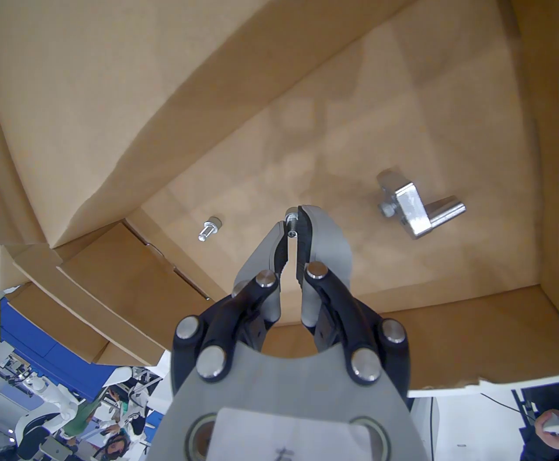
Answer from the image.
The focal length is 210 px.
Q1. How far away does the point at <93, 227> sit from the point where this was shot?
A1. It's roughly 15.9cm from the lens.

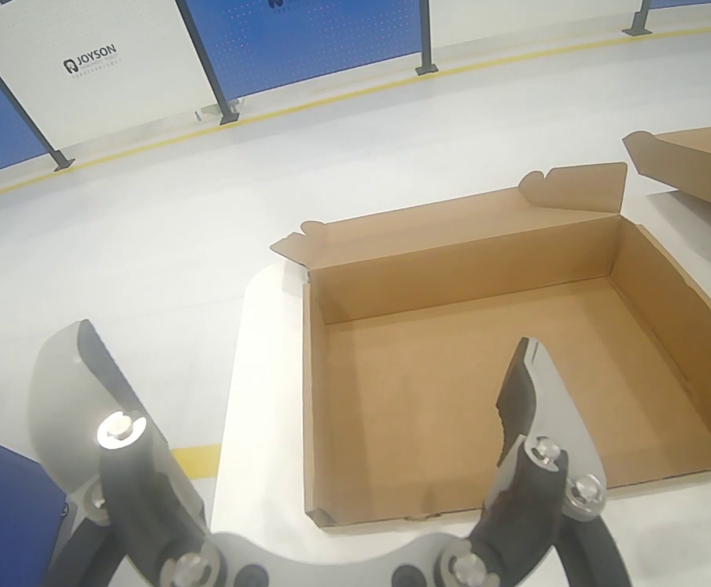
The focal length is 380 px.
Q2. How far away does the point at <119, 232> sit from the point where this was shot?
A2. It's roughly 213.7cm from the lens.

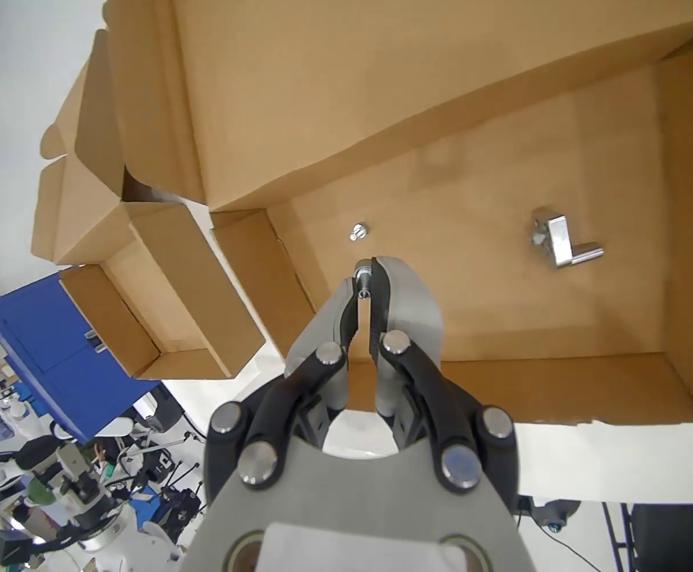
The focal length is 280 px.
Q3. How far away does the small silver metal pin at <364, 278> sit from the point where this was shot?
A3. It's roughly 12.7cm from the lens.

